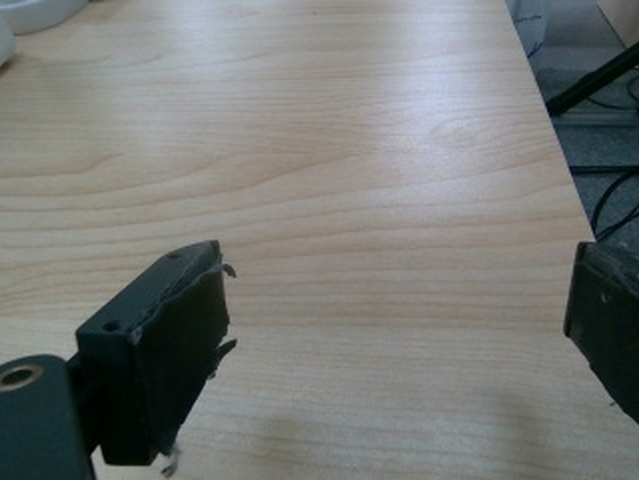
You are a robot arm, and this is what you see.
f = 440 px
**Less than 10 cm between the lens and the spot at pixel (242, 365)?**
nope

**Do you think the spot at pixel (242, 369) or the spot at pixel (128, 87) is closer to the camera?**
spot at pixel (242, 369)

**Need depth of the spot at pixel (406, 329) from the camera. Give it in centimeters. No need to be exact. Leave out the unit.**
13

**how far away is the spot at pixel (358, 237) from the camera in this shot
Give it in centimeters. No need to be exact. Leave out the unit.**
15

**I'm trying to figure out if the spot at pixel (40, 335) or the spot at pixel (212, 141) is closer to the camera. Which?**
spot at pixel (40, 335)

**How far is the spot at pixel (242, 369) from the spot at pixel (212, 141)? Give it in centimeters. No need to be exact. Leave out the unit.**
12

